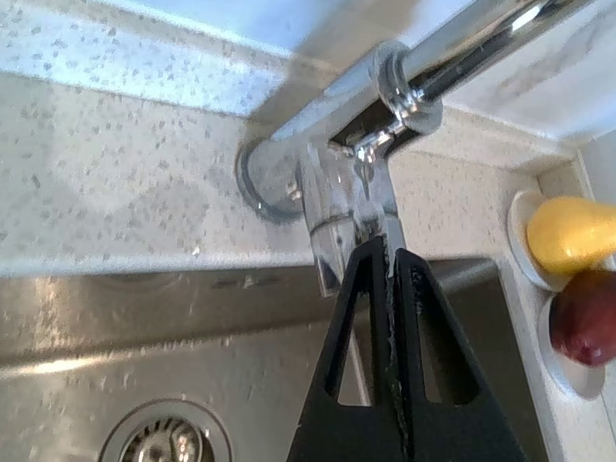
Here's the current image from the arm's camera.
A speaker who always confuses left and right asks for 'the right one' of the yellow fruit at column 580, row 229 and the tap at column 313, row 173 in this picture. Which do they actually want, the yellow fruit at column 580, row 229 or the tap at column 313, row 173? the tap
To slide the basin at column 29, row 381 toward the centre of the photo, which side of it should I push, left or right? left
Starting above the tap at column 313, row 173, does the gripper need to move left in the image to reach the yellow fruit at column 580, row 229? no
